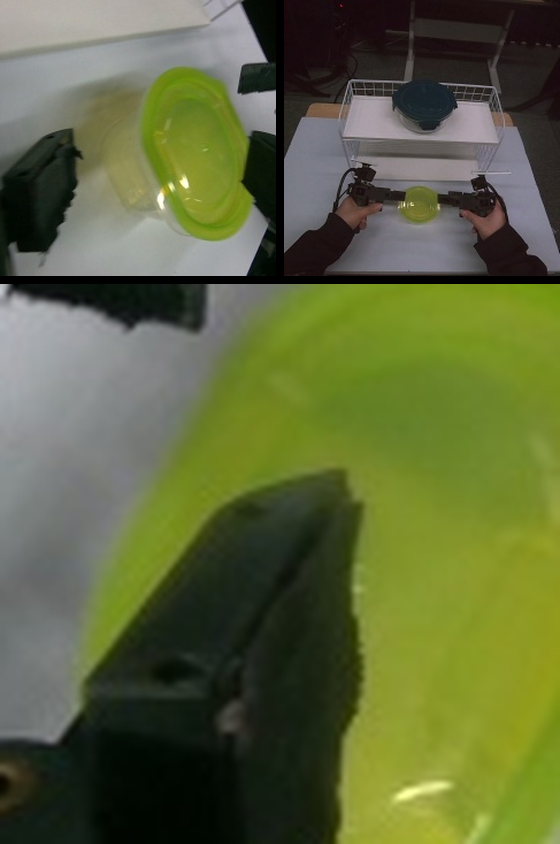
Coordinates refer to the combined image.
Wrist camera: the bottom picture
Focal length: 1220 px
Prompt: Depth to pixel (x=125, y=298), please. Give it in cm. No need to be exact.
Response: ~24 centimetres

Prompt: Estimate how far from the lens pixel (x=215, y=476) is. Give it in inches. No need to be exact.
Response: ~8 inches

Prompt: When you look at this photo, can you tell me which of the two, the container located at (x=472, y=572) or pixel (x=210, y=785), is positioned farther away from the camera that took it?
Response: The container located at (x=472, y=572)

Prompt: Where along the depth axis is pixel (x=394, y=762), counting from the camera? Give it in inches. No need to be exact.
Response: ~6 inches

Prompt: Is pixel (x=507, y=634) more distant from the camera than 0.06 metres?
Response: Yes

